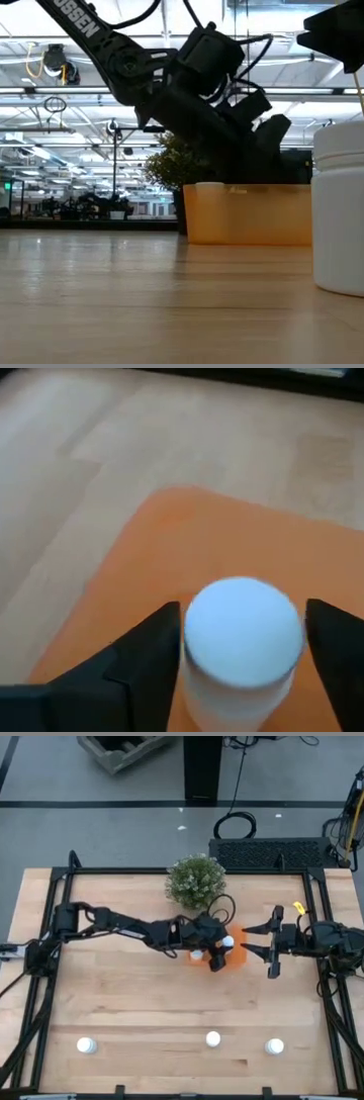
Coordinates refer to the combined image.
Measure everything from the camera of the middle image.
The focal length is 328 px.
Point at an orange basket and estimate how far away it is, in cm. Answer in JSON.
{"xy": [360, 579], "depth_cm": 19.4}
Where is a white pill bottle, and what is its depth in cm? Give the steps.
Location: (241, 651)
Edges: (182, 654), (300, 654)
Apparent size = 300 − 182 = 118 px
True size ≈ 3.3 cm
Distance = focal length × true size ÷ apparent size = 328 × 3.3 ÷ 118 = 9.2 cm
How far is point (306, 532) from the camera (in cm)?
21.6
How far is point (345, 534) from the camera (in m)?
0.215
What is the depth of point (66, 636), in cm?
17.1
